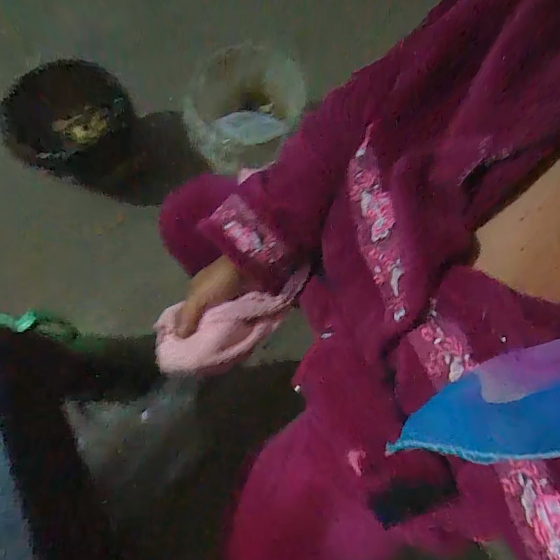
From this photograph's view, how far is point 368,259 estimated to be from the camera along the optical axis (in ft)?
0.96

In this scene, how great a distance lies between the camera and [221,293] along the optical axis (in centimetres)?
42.7

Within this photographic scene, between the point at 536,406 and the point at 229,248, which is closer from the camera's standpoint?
the point at 536,406

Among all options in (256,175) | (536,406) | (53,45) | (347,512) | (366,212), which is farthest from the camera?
(256,175)

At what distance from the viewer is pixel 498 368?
5.69 inches

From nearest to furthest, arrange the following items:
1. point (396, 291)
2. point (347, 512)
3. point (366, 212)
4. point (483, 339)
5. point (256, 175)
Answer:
point (483, 339), point (396, 291), point (366, 212), point (347, 512), point (256, 175)

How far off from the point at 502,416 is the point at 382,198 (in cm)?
18.6

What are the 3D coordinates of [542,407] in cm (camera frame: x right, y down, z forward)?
(9.1, 4.4, 13.1)

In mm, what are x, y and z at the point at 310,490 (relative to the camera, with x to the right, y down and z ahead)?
(33, 232, 418)

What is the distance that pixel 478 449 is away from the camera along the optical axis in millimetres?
137

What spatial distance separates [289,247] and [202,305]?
11.6 centimetres

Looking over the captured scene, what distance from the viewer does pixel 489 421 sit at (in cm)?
13.7

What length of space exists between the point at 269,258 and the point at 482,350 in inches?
9.80

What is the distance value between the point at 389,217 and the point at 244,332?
0.22 m

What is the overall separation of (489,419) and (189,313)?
1.109ft

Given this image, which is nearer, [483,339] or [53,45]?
[483,339]

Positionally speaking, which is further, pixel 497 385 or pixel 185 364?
pixel 185 364

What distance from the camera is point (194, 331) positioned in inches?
16.83

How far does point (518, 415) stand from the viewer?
0.437 feet

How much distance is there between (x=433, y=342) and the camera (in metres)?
0.24

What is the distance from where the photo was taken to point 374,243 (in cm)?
28.6

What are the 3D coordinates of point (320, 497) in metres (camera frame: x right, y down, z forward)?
(0.044, 0.236, 0.412)

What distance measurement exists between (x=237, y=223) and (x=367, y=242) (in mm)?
175
